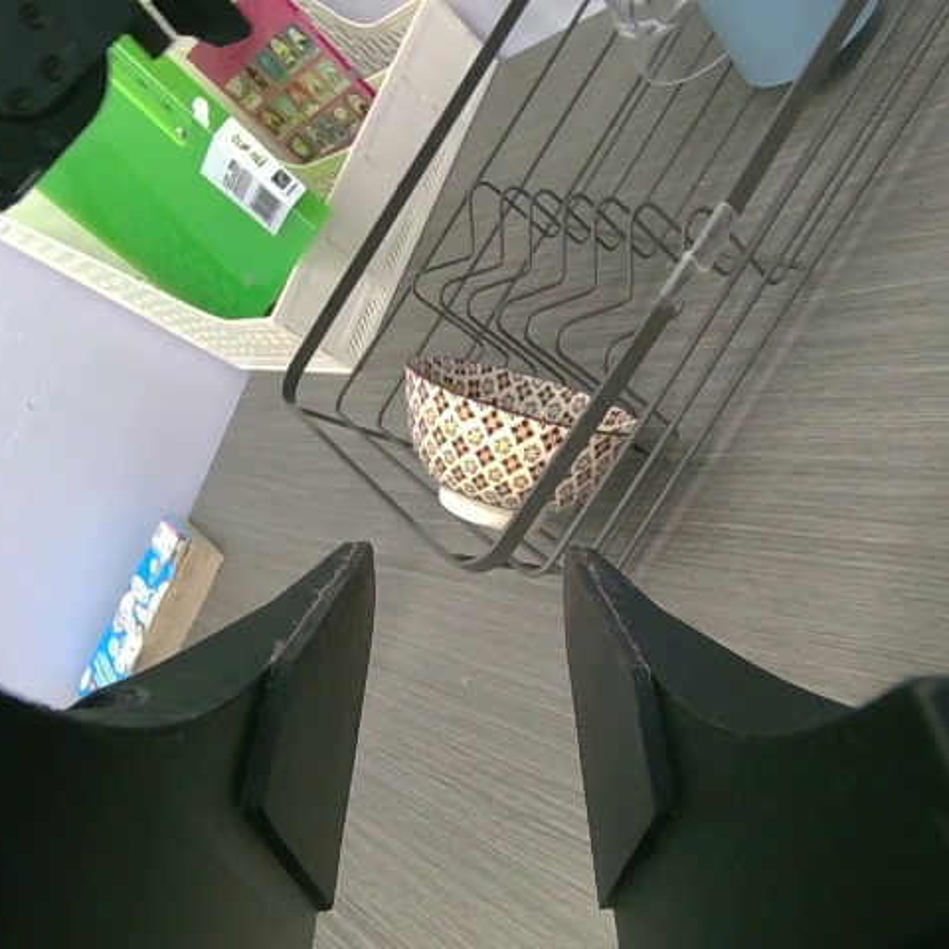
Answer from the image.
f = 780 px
| forward distance from the fingertips along the tool axis to the bowl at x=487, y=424 | 13.6 centimetres |
| forward distance from the fingertips along the tool axis to the light blue cup | 32.6 centimetres |
| the light blue cup left-right relation to gripper | Right |
| the bowl lateral displacement from the jaws | Right: 0.5 centimetres |
